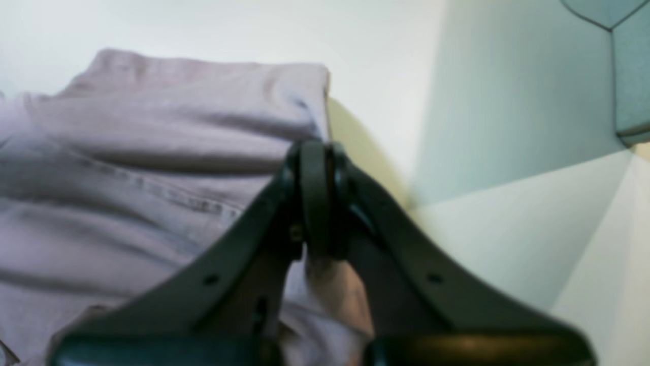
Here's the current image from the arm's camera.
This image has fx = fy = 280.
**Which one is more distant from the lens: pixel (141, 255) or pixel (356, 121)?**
Pixel (356, 121).

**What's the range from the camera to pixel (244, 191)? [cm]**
Roughly 17.5 cm.

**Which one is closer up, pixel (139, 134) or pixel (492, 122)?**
Pixel (139, 134).

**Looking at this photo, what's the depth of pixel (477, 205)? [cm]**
Roughly 20.7 cm.

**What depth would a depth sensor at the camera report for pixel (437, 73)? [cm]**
Roughly 22.1 cm.

